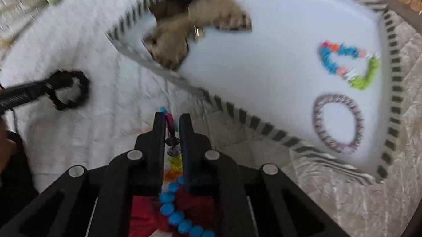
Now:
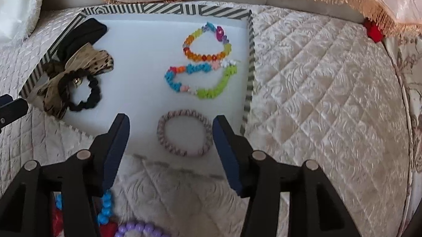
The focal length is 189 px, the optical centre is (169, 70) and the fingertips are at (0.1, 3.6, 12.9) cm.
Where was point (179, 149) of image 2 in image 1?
[332, 138]
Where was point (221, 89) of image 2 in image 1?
[369, 81]
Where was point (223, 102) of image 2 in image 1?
[368, 94]
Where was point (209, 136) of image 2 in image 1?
[360, 130]
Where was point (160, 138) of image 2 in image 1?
[317, 123]
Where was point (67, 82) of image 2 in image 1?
[185, 32]
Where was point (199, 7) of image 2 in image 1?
out of view
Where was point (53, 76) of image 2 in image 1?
[164, 20]
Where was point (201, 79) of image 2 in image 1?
[354, 65]
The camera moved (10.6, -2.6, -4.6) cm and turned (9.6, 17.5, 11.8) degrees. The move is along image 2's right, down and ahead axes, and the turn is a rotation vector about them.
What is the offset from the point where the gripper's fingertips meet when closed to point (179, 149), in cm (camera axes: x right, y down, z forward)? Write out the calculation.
Same point in image 1: (332, 138)
Lens distortion: too large to triangulate
Estimated depth ≈ 18.0 cm
Right of the camera ≈ 1.0 cm
Down from the camera ≈ 8.1 cm
Offset = (right, down, depth) - fingertips = (1.0, 8.1, 18.0) - (0.1, 3.6, 12.9) = (0.9, 4.5, 5.1) cm
Between the fingers? no
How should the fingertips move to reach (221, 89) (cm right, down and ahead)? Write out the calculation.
Same point in image 1: (369, 81)
Lens distortion: too large to triangulate
Estimated depth ≈ 21.2 cm
Right of the camera ≈ 6.0 cm
Down from the camera ≈ 2.2 cm
Offset = (right, down, depth) - fingertips = (6.0, 2.2, 21.2) - (0.1, 3.6, 12.9) = (5.9, -1.4, 8.3) cm
Between the fingers? no
